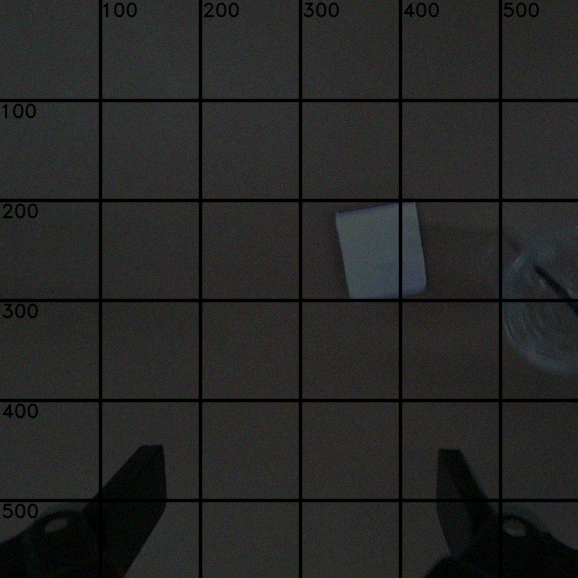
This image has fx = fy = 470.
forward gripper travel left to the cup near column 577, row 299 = 15 centimetres
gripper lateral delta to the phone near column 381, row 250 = 6 centimetres to the right
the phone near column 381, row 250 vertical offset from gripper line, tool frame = 7 centimetres up
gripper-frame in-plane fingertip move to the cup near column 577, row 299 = 17 centimetres to the right / 4 centimetres up
